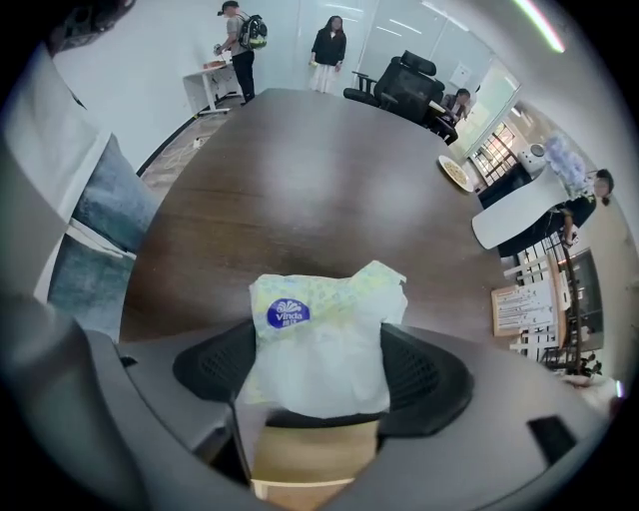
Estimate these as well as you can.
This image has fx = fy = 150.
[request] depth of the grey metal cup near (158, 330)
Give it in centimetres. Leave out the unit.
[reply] grey metal cup not found
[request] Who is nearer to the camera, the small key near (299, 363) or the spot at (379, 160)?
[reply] small key not found
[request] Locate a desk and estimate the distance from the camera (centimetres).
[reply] (299, 190), 22.8 centimeters
